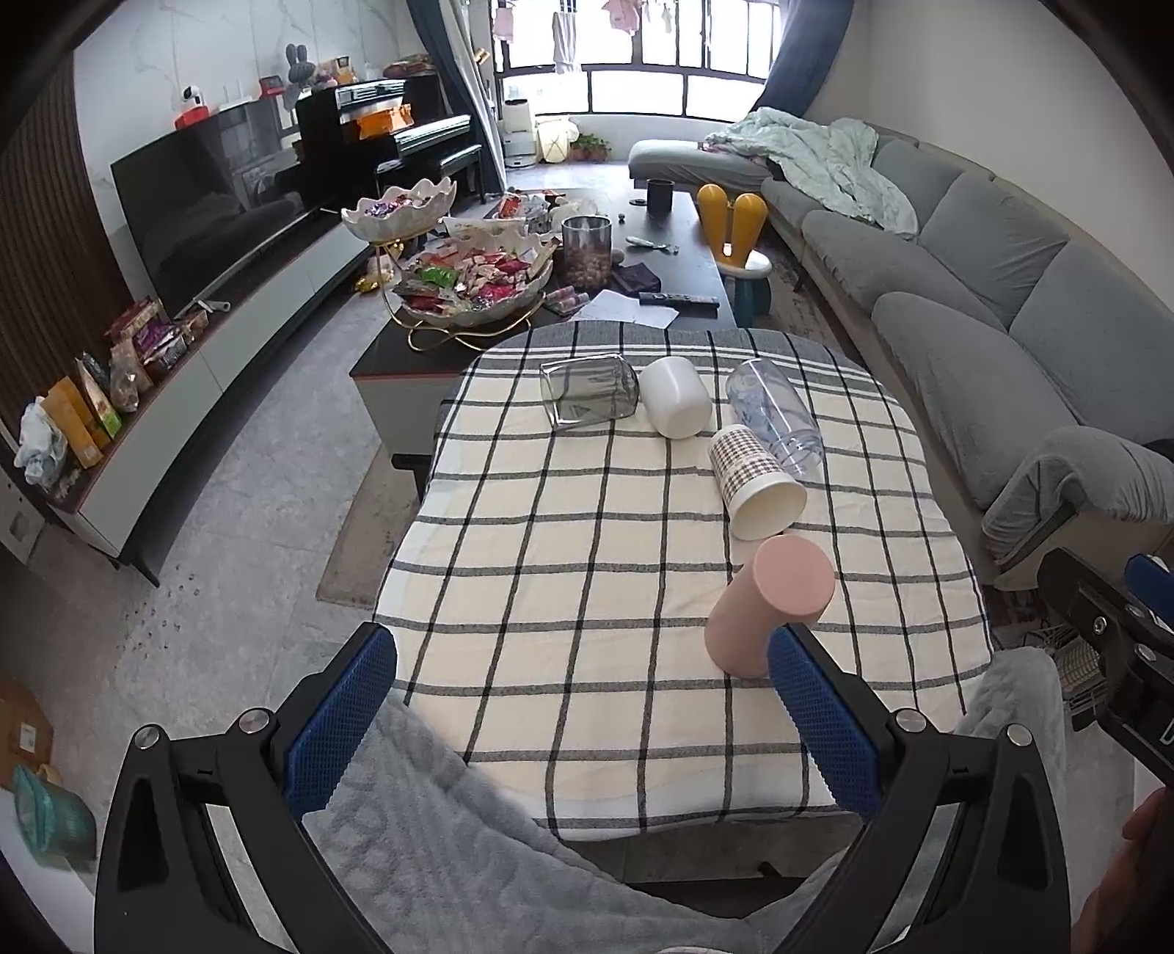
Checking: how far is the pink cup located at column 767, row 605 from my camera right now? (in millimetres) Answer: 244 mm
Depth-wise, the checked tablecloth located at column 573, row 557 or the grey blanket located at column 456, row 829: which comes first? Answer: The grey blanket
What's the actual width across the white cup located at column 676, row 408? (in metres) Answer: 0.066 m
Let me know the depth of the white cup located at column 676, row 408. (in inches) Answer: 16.8 in
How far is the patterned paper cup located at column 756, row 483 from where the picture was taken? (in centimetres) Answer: 35.0 cm
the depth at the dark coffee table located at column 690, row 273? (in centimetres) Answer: 91.1 cm
